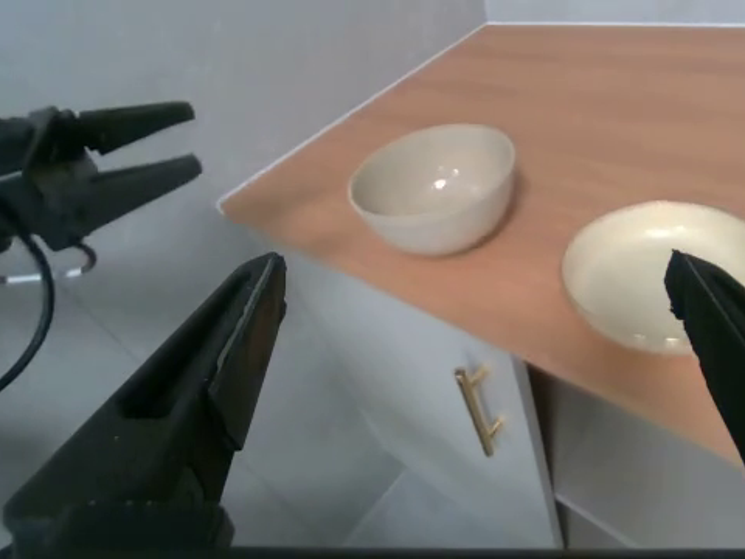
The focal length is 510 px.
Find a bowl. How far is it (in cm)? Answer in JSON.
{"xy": [432, 185], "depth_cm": 50.1}
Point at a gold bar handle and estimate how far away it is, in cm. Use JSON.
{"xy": [486, 429], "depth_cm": 51.3}
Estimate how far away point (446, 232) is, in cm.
39.9
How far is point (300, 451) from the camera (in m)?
0.885
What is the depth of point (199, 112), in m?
0.593
